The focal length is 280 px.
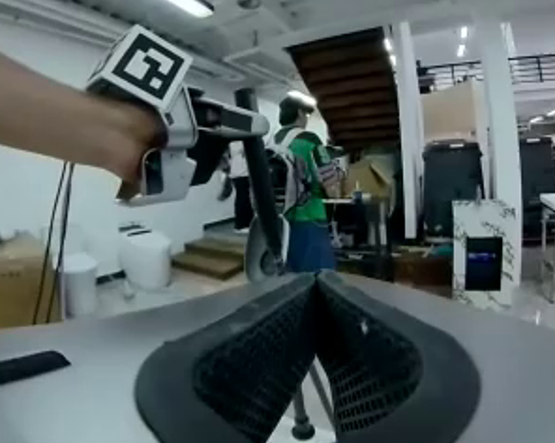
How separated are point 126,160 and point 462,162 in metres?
2.821

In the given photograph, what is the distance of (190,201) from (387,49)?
10.632ft

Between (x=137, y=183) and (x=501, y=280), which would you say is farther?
(x=501, y=280)

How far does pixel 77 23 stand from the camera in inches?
74.61

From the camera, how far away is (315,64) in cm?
332.1

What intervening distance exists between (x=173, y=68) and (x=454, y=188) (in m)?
2.795

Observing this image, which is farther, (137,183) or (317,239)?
(317,239)

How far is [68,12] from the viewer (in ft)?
5.716

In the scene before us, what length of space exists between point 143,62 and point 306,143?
5.224ft

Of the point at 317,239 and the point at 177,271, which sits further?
the point at 177,271

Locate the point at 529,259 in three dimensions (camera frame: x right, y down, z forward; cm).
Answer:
(243.7, 55.4, 226.2)

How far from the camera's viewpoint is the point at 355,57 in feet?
9.914

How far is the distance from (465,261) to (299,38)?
2789 millimetres

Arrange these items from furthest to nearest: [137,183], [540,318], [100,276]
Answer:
[100,276]
[540,318]
[137,183]

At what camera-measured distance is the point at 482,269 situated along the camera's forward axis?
185.5 cm

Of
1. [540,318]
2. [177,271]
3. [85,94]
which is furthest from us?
[177,271]

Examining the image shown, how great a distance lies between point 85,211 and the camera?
8.819ft

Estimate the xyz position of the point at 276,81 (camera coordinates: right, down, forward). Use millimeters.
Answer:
(-56, -2207, 4160)

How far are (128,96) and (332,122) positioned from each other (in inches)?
172.17

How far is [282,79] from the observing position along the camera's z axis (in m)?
4.127

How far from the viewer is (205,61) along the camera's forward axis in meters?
3.152

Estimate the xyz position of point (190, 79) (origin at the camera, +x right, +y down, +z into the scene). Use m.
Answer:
(-1.277, -1.895, 3.573)

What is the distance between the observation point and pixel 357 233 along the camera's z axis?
2964 millimetres
